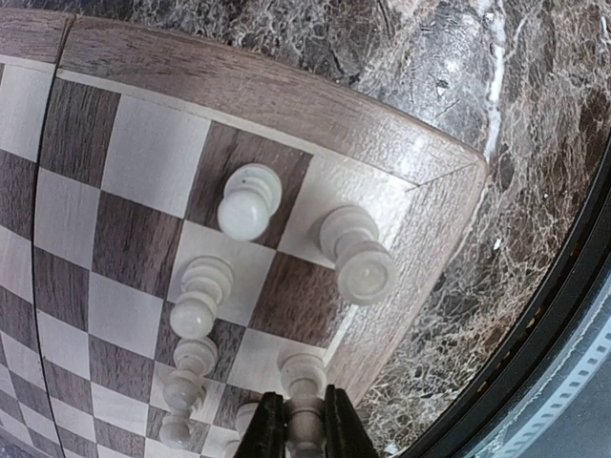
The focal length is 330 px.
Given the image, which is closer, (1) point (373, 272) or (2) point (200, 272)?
(1) point (373, 272)

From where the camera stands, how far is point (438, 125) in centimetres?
11.0

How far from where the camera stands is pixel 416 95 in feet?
0.35

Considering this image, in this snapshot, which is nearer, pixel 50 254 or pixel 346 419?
pixel 346 419

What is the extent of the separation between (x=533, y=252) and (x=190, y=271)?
0.488 ft

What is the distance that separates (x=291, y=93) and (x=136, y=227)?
62 mm

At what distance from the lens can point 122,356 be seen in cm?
11.3

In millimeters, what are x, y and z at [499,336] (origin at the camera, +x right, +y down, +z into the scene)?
(107, 56, 145)

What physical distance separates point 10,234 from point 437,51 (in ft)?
0.58

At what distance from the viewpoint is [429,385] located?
15.3 centimetres

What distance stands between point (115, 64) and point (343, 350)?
0.397 feet

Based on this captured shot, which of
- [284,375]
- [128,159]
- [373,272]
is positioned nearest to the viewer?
[373,272]

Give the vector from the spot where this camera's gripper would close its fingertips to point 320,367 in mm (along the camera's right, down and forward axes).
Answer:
(6, -5, 17)

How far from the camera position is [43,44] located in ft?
0.24

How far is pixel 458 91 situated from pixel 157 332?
0.471 ft

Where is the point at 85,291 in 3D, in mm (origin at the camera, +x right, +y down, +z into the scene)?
(-78, 23, 102)

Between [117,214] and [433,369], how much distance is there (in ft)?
0.52

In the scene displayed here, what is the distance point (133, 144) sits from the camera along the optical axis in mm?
86

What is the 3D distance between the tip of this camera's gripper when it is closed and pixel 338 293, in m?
0.04

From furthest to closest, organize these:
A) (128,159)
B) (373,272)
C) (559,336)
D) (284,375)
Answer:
(559,336) > (284,375) > (128,159) > (373,272)

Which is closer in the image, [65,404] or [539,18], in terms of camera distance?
[539,18]

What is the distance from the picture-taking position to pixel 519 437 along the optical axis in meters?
0.18

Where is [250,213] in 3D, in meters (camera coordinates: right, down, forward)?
(-0.010, -0.003, 0.066)

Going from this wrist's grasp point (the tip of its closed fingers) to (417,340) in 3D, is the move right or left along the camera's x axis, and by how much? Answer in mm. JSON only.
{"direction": "right", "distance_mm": 54}

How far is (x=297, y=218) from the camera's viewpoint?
0.313ft

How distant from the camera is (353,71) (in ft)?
0.34

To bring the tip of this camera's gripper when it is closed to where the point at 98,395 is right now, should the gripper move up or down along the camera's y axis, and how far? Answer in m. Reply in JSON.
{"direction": "down", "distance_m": 0.024}
